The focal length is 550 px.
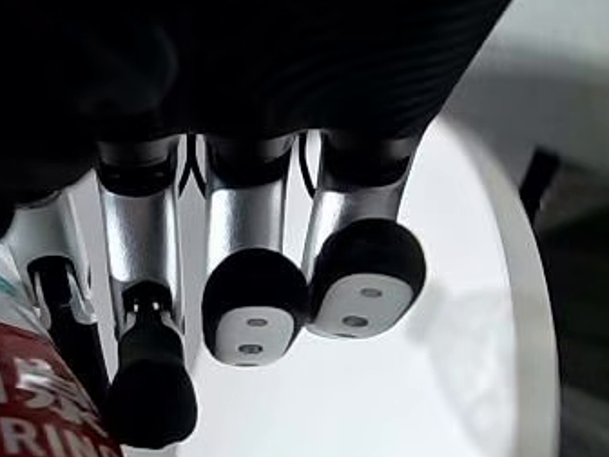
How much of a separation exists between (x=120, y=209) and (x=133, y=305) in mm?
27

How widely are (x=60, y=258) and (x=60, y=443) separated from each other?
0.064m

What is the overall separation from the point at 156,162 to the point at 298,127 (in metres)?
0.048

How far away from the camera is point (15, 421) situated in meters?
0.079

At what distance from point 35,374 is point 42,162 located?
5.4cm

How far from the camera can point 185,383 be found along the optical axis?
0.114 metres

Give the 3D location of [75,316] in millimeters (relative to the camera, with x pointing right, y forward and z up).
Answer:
(-57, 129, -21)

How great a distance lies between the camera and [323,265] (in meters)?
0.115

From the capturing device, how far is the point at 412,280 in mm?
117

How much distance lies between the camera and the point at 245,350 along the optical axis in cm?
12.8

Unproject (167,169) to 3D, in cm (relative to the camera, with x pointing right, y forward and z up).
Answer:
(-3.0, 11.9, 1.3)

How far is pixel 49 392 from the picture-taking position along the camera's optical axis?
0.092m

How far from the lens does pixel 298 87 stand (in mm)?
68

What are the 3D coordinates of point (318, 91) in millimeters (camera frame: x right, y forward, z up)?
(1, 70, 16)

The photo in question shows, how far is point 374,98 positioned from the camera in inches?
2.95

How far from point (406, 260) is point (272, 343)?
3.4 centimetres

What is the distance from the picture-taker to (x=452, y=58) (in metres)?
0.074
